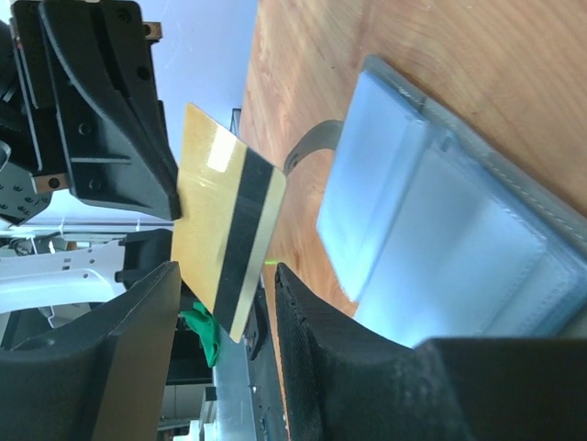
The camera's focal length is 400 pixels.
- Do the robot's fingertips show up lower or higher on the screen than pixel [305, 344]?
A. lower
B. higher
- B
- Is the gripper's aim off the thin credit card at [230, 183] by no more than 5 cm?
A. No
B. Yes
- B
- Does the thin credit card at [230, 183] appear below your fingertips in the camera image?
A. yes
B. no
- B
